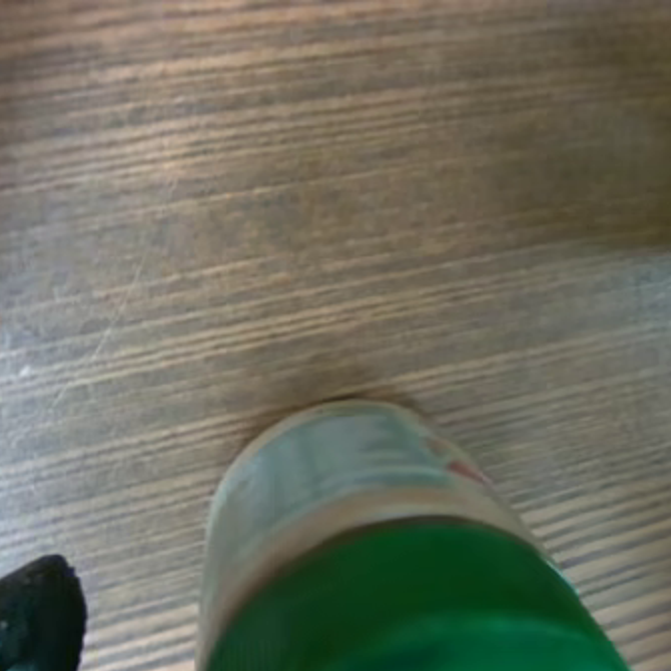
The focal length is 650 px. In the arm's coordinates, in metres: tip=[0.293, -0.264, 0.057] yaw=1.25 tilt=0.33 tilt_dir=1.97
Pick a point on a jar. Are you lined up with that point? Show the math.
Jar: pixel (419, 589)
Where the gripper would land: (413, 591)
Error right in the picture ≈ -0.002 m
Error up in the picture ≈ 0.007 m
Picture right, in the arm's axes = (cos(yaw), sin(yaw)) = (cos(1.25), sin(1.25)) = (0.315, 0.949)
Picture up, in the arm's axes = (-sin(yaw), cos(yaw)) = (-0.949, 0.315)
Move = error right × picture right + error up × picture up = -0.002 × (0.315, 0.949) + 0.007 × (-0.949, 0.315) = (-0.007, 0.000) m
Target = tip + move = (0.293, -0.264) + (-0.007, 0.000) = (0.286, -0.264) m
Distance to move = √((-0.007)² + 0.000²) = 0.007 m
Lined up (within 0.02 m)? 0.007 < 0.02, so yes
